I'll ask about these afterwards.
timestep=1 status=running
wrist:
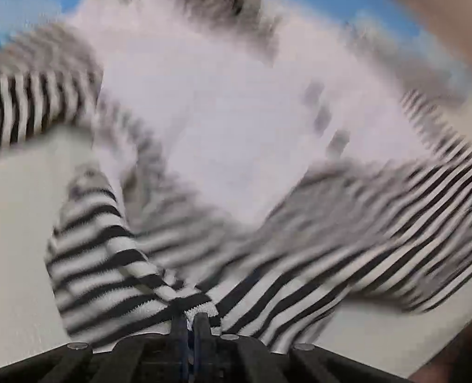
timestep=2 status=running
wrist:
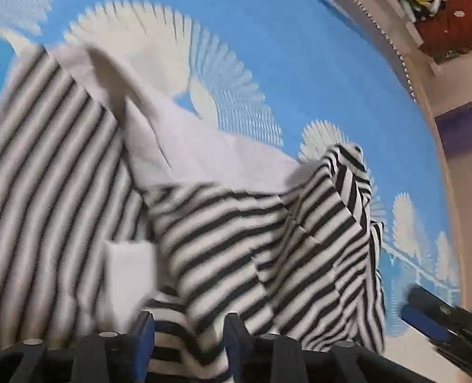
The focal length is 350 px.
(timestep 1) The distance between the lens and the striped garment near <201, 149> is 31.3 cm.
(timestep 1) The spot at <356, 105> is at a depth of 46.2 cm.
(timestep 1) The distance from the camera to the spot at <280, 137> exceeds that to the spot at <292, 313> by 12.1 cm.
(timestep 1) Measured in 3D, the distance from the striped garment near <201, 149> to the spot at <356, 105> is 26.6 cm.
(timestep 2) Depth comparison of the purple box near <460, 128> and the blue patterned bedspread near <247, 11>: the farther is the purple box.
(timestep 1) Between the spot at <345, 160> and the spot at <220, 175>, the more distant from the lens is the spot at <345, 160>.
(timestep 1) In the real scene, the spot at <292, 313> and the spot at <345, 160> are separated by 19.9 cm, point to point.
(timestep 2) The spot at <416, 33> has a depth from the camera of 116.8 cm.
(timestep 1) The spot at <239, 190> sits 29.6 cm from the camera.
